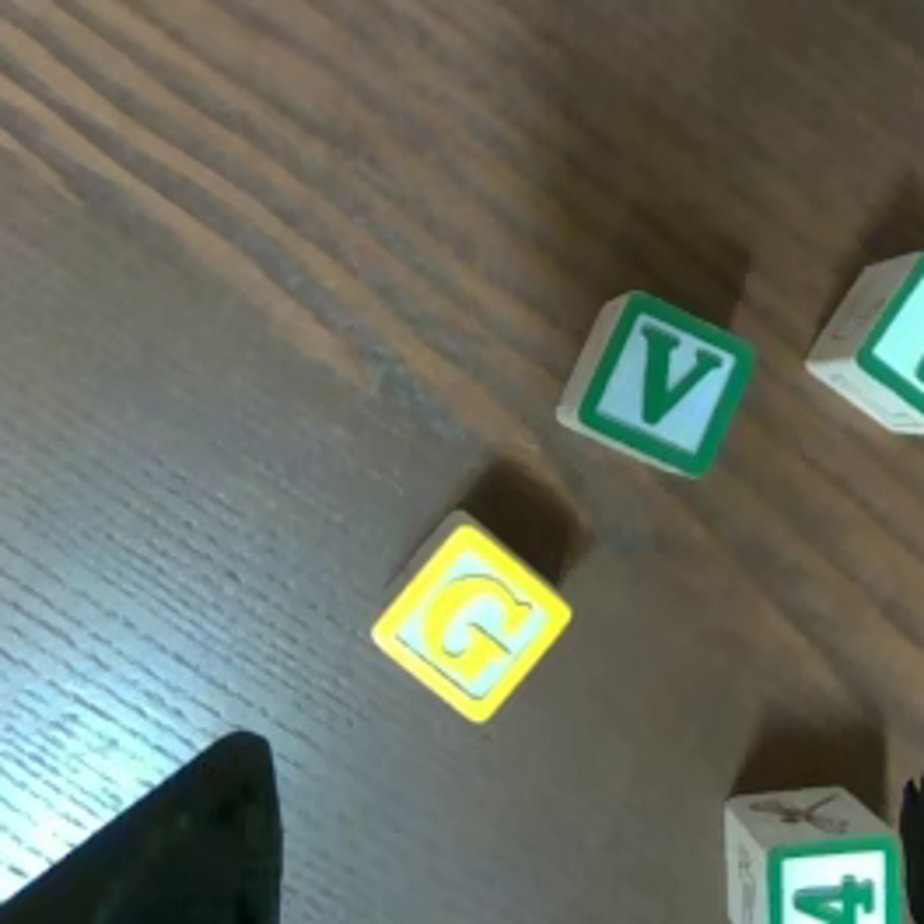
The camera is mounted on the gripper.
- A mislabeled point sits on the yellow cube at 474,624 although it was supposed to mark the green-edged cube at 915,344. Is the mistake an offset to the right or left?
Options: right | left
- left
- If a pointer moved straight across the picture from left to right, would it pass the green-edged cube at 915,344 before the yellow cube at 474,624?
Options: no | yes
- no
